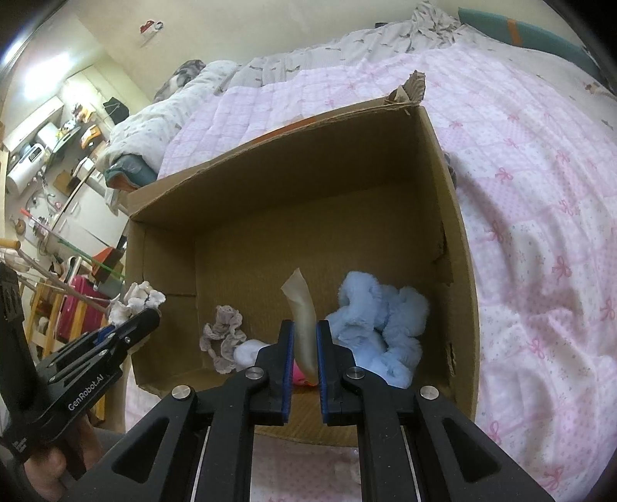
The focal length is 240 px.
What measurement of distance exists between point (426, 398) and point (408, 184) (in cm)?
18.3

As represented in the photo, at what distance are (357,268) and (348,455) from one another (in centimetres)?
16.4

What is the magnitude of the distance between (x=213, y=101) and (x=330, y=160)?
0.77m

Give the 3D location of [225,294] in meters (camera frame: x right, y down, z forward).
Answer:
(-0.093, 0.031, 0.260)

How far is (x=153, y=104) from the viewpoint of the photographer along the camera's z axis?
0.58 metres

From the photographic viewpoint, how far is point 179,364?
0.23 meters

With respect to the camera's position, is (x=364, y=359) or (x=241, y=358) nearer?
(x=364, y=359)

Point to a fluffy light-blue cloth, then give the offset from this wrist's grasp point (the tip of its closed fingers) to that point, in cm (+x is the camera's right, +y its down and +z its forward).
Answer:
[382,324], offset (5.4, 0.5, 3.4)

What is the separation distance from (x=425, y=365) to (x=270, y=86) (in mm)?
887

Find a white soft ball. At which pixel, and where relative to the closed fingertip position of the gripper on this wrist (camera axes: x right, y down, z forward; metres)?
[249,353], offset (-0.056, 0.046, 0.082)

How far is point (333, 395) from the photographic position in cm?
7.0

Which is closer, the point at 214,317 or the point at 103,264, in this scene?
the point at 214,317

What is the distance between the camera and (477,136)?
0.765 feet

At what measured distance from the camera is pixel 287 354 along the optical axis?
0.09 m

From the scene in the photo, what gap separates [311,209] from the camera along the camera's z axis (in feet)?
0.75

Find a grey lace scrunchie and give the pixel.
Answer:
[224,340]

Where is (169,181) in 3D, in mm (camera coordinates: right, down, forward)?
(-180, -113, 259)

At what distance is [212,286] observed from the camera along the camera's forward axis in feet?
0.89

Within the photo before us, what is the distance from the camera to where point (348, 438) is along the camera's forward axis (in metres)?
0.10

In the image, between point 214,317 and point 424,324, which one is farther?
point 214,317
